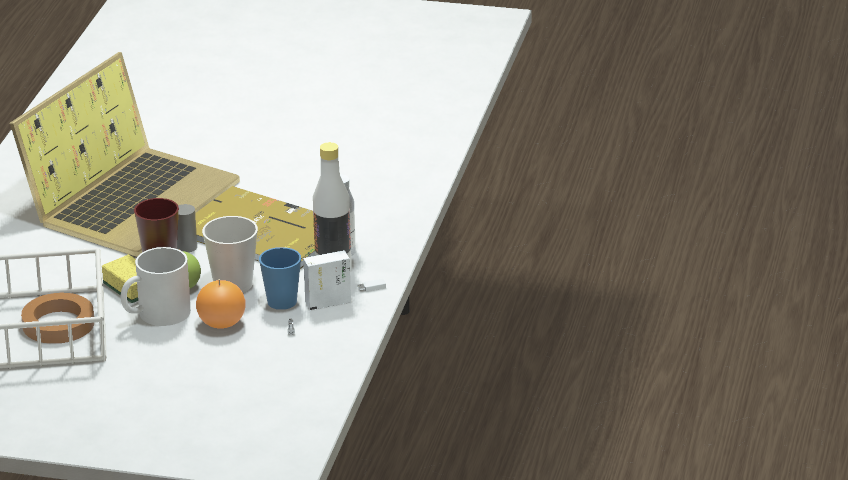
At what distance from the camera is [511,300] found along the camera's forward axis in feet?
20.212

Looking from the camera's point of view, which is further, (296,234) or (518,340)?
(518,340)

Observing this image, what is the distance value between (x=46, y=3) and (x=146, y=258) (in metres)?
2.911

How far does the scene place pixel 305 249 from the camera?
15.768ft

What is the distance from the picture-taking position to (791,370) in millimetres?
5911

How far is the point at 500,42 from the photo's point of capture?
548.3 cm

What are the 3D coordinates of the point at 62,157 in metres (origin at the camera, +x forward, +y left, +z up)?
(4.936, 0.619, 0.141)

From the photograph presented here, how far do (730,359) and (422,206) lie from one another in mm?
1221

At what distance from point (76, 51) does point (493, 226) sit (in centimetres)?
129.6

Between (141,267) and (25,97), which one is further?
(25,97)

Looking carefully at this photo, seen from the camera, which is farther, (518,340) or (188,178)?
(518,340)

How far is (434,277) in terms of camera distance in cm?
624.7

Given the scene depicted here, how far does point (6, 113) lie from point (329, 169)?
2.423m

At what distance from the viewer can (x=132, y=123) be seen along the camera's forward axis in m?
5.083

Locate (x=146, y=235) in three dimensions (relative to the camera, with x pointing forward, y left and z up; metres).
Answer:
(4.734, 0.456, 0.007)

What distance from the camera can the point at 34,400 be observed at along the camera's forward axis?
445.6cm

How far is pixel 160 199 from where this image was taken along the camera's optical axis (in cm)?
477.2

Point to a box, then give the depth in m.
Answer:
[327, 280], 4.651 m
